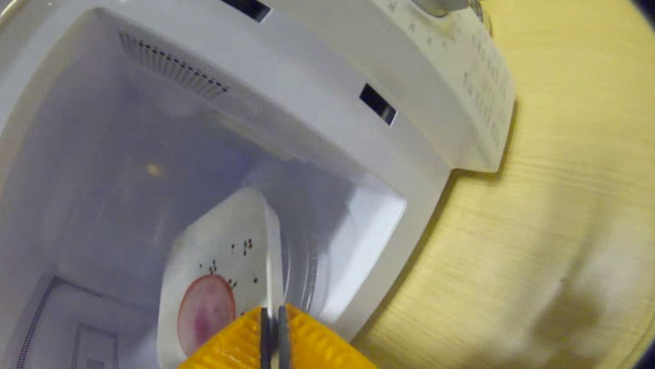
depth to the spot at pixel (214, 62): 9 cm.
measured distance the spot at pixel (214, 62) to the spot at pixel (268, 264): 12 cm.
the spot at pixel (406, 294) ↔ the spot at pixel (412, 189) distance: 8 cm.
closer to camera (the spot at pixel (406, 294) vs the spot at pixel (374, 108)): The spot at pixel (374, 108).
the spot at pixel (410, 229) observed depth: 17 cm.
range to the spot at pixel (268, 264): 15 cm.
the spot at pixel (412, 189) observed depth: 17 cm.
